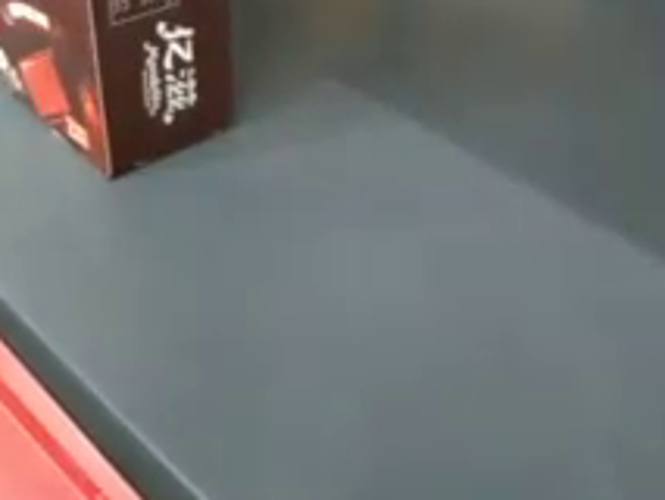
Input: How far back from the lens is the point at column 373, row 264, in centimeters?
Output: ~27.1 cm
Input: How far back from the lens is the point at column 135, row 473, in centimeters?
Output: ~22.5 cm
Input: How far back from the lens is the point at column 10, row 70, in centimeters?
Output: ~32.1 cm
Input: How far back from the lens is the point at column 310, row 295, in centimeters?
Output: ~26.3 cm
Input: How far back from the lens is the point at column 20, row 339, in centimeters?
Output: ~25.3 cm
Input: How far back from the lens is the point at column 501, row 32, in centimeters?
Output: ~37.0 cm
